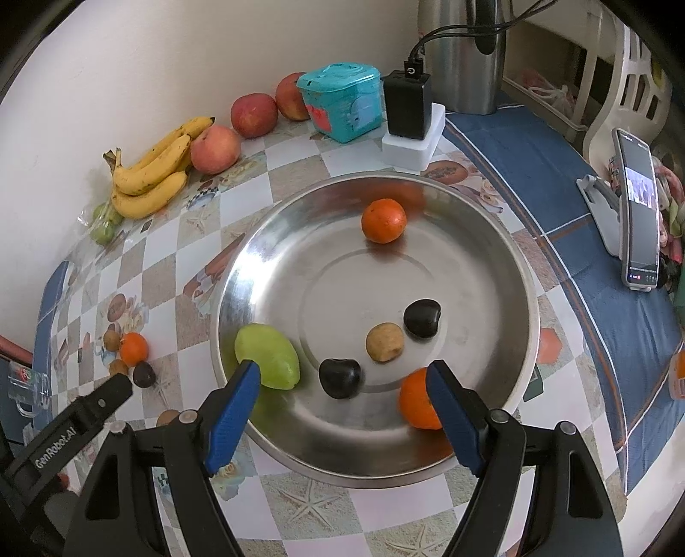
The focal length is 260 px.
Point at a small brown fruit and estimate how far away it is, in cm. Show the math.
Location: (384, 341)
Opposite edges: (385, 322), (385, 363)
Span in the image = 363 - 322 = 41 px
Real span ≈ 2.7 cm
Distance = focal length * real span / span in the image = 260 * 2.7 / 41 = 17.1 cm
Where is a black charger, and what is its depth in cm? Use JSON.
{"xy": [406, 104], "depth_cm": 18.5}
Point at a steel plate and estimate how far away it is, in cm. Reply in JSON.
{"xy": [342, 275], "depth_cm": 21.1}
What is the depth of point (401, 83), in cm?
16.8
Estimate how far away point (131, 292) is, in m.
0.263
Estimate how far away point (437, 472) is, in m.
0.115
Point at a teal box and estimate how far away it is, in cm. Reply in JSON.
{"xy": [342, 102], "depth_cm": 22.6}
